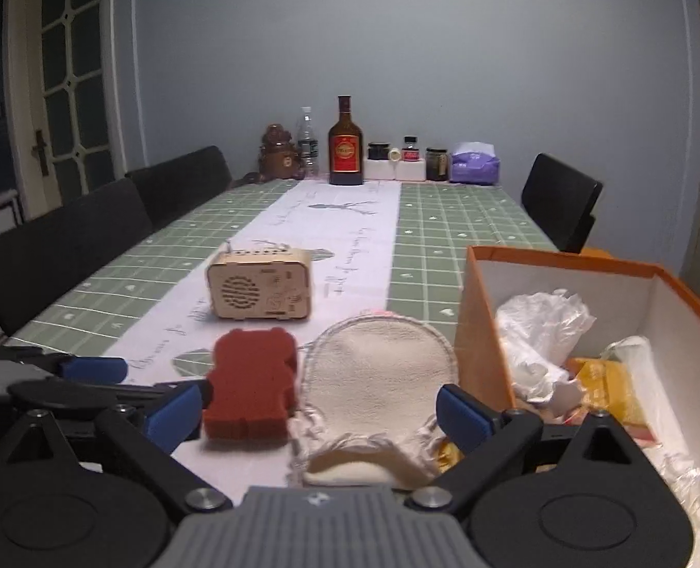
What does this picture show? It shows a gripper's view of a dining table with household items on it and an open box of packages at the right.
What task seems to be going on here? The gripper seems to be reaching toward the items on the table, perhaps to pick up the cream mitt or the red block.
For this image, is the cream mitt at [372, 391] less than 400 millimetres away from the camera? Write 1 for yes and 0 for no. 1
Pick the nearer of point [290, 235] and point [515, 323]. point [515, 323]
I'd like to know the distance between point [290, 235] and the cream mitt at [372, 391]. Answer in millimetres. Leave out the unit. 442
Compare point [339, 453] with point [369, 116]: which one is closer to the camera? point [339, 453]
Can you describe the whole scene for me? A gripper with blue pads faces a long table covered with a green and white cloth, with a red sponge-like block, a cream fabric mitt and a small wooden box with a round pattern of holes nearby. An open box with orange edges on the right holds plastic bags and packages. Bottles, jars and a purple package stand at the far end of the table, with dark chairs along the sides and a plain wall behind.
